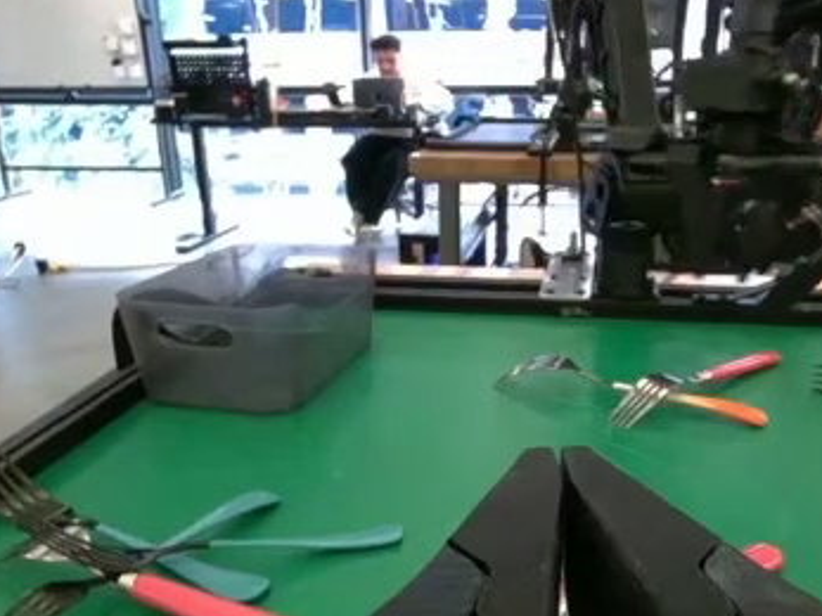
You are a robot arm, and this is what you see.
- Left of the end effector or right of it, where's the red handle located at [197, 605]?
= left
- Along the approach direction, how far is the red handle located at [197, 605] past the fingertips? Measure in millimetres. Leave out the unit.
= 182
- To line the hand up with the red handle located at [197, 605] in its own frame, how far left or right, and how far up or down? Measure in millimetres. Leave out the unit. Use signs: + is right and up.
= [-138, -167]
